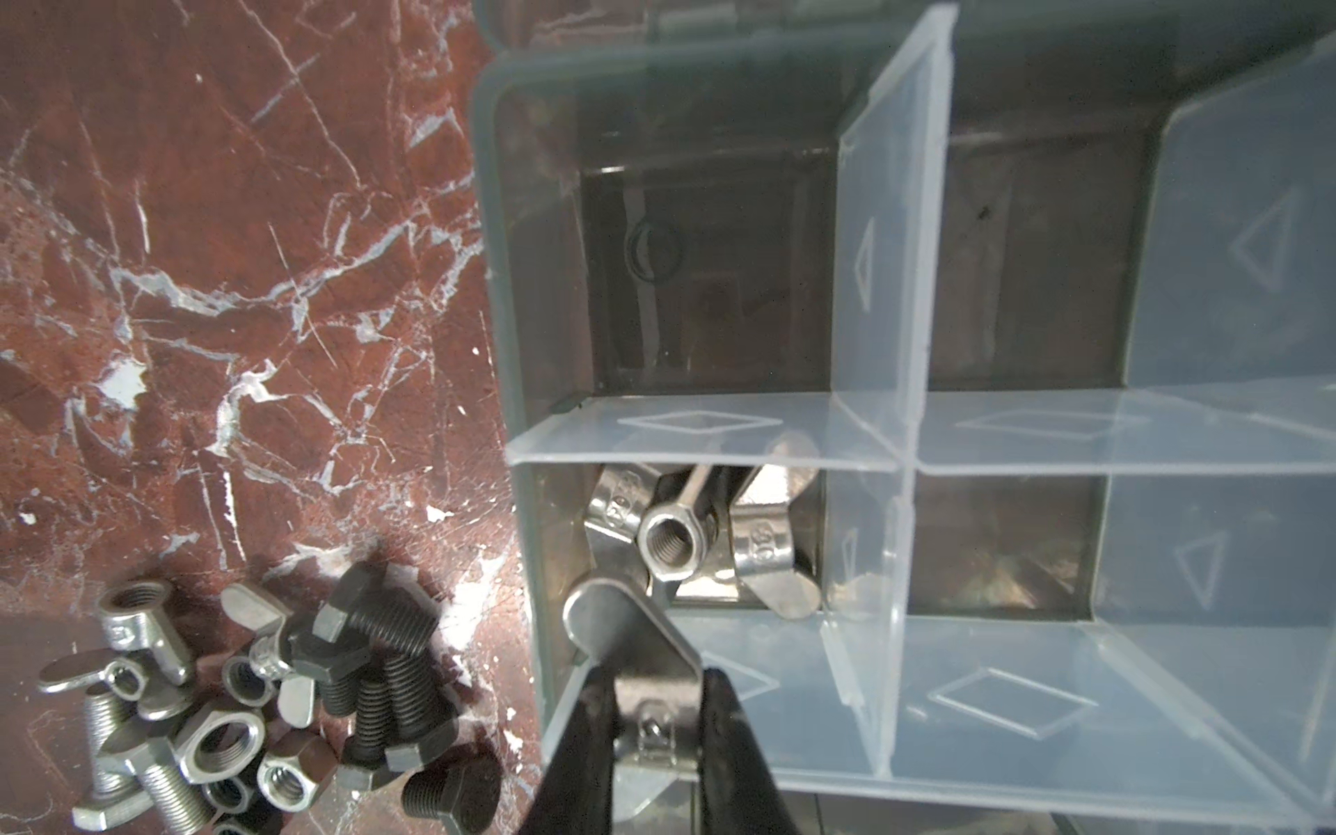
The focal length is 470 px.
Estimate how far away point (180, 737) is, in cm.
17.1
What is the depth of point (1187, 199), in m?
0.104
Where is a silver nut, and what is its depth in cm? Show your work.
Pixel: (299, 767)
Endpoints: (270, 749), (322, 791)
Apparent size = sqrt((322 - 270)^2 + (791 - 749)^2) = 67 px
True size ≈ 2.5 cm
Distance = focal length * true size / apparent size = 470 * 2.5 / 67 = 17.5 cm
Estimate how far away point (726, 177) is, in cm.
12.2
